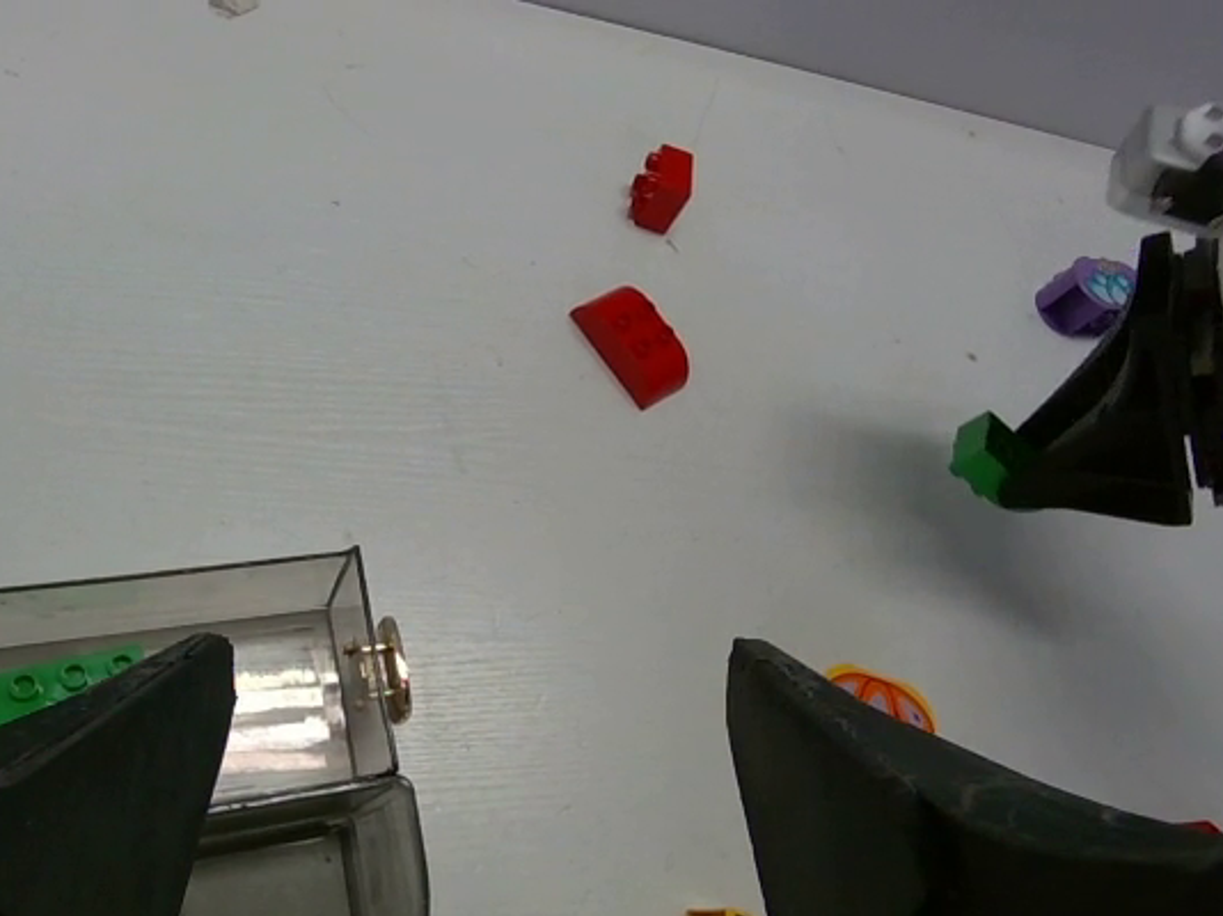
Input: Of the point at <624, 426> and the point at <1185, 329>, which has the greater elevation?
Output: The point at <1185, 329>
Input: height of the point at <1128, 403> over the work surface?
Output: 130 mm
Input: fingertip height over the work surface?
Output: 216 mm
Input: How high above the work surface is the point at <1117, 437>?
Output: 113 mm
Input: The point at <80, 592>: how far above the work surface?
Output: 52 mm
